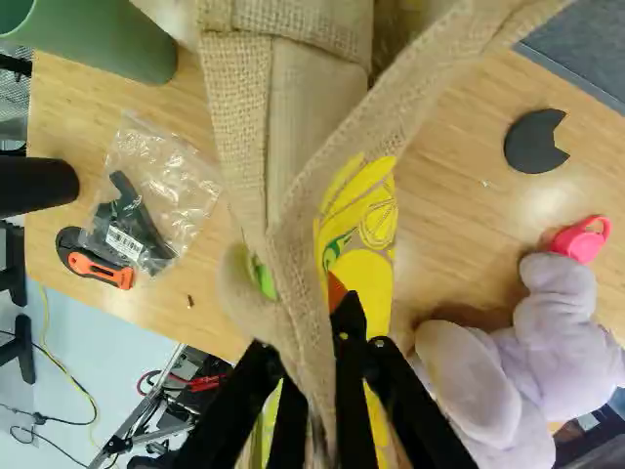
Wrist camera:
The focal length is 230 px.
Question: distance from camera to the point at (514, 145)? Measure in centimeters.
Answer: The point at (514, 145) sits about 28.8 centimeters away.

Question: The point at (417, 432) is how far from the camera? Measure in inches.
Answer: 3.4 inches from the camera.

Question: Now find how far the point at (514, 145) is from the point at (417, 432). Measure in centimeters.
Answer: 34.7 centimeters

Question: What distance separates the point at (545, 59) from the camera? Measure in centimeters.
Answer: Estimated at 30.4 centimeters.

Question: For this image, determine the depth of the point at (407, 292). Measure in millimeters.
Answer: It's 366 millimeters away.

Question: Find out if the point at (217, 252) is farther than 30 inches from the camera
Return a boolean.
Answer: False

